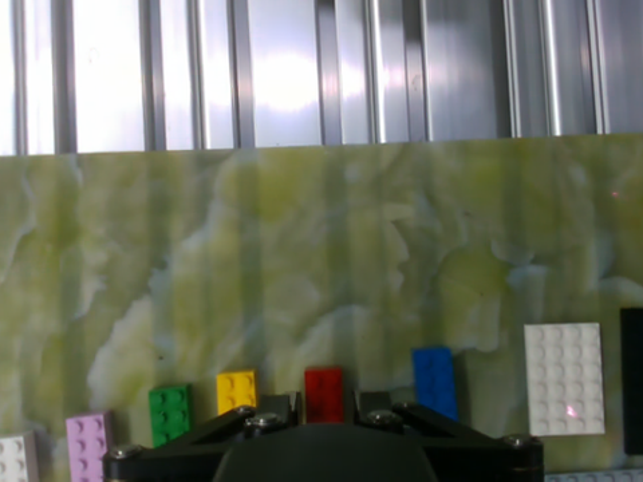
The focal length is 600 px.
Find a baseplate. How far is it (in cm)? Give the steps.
Position in the image: (561, 346)
Opposite edges: (562, 324), (567, 434)
Size in pixels = √((567 - 562)² + (434 - 324)²) = 110 px
Physical size ≈ 4.7 cm
Distance = focal length · physical size / size in pixels = 600 · 4.7 / 110 = 25.6 cm
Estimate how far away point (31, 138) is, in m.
0.274
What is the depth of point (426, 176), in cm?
27.3
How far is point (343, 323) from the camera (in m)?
0.269
